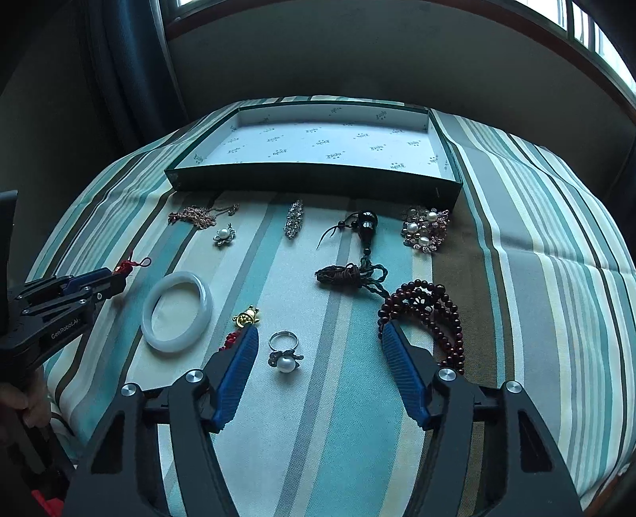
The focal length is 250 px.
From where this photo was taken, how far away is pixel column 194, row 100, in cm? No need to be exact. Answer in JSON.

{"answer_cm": 74}

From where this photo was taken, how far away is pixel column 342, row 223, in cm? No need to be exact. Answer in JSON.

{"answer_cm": 20}

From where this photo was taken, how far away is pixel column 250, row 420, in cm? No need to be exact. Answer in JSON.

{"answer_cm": 12}

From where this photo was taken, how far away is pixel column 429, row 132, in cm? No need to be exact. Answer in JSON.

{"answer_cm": 30}

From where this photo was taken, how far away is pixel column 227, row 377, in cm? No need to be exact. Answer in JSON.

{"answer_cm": 8}

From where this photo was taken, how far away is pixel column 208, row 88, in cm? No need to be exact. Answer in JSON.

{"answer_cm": 69}

